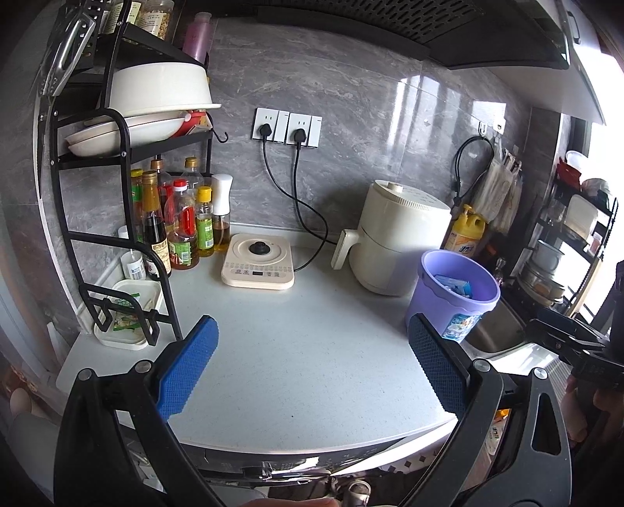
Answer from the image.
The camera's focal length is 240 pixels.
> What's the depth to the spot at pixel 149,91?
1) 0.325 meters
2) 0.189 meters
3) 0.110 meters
2) 0.189 meters
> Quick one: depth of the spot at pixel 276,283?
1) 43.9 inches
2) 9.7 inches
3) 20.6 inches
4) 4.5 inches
3) 20.6 inches
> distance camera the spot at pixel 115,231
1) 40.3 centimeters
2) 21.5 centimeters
1) 40.3 centimeters
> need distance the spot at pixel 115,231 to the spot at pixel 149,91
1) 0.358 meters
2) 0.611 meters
1) 0.358 meters
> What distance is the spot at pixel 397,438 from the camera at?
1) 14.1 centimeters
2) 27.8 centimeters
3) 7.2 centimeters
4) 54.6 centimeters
2) 27.8 centimeters
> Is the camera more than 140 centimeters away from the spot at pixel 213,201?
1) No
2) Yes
1) No
